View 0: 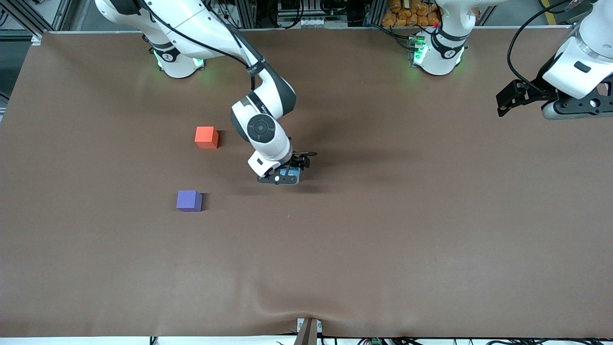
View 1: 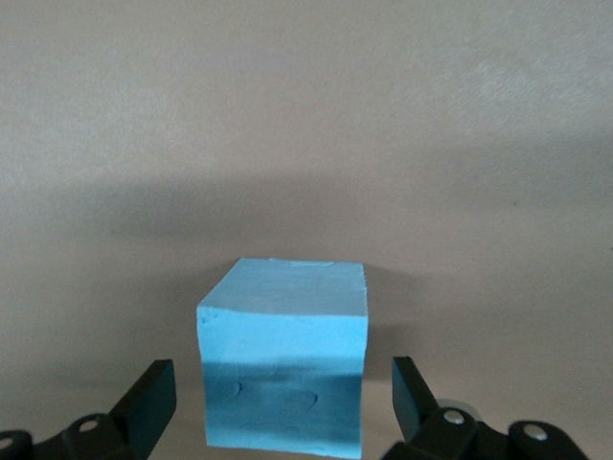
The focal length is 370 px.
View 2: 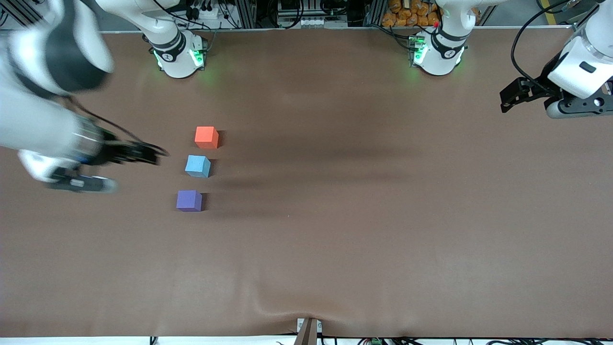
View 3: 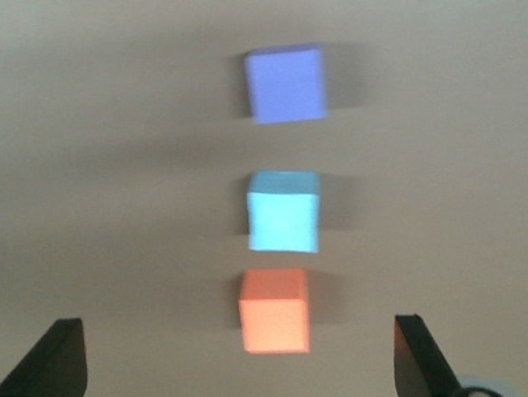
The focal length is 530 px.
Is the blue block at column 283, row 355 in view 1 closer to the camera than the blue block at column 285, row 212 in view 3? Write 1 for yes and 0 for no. 1
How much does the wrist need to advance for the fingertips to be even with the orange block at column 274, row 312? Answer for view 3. About 34 centimetres.
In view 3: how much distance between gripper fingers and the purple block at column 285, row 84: About 30 centimetres.
